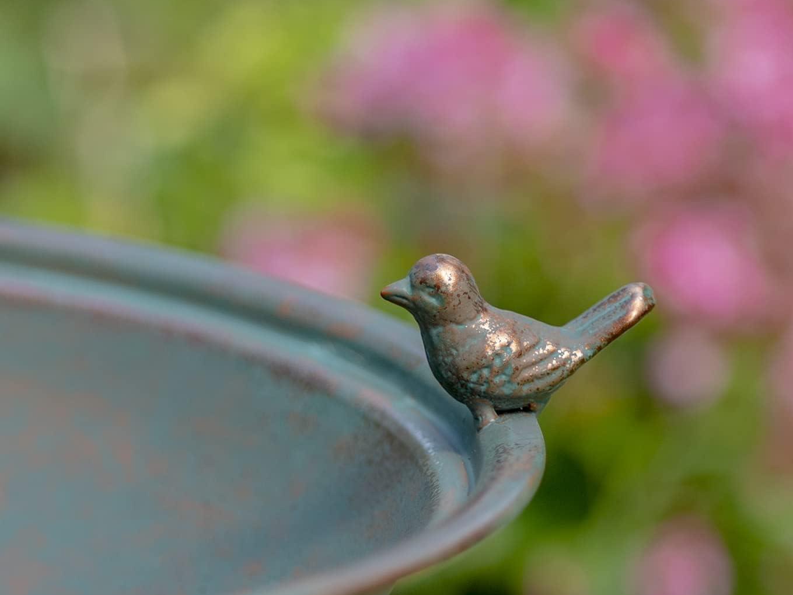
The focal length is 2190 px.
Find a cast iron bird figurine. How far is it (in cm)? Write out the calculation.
Position in the image: (503, 338)
Opposite edges: (383, 296), (619, 336)
Span in the image = √((619 - 383)² + (336 - 296)²) = 239 px
Real span ≈ 6.4 cm
Distance = focal length · real span / span in the image = 2190 · 6.4 / 239 = 58.6 cm
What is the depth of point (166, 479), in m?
0.583
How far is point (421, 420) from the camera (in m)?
0.572
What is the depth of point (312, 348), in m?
0.603
